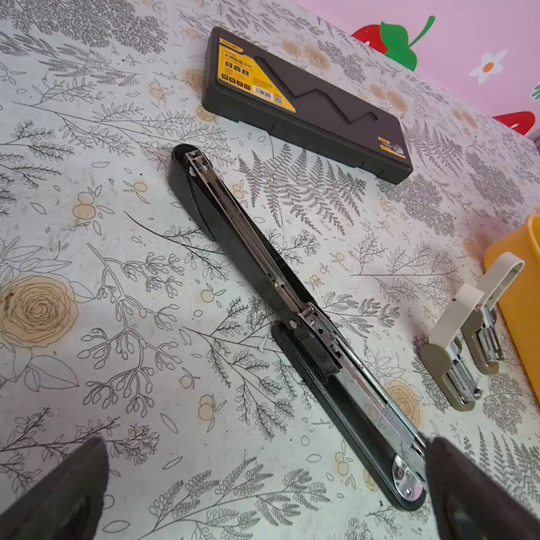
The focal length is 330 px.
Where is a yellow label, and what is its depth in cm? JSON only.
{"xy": [239, 71], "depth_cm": 30.6}
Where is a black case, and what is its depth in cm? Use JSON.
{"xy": [336, 123], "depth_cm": 34.7}
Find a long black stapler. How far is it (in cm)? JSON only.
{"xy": [387, 443], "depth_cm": 23.4}
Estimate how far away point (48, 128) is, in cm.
22.5
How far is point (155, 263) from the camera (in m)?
0.220
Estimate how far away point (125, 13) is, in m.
0.308
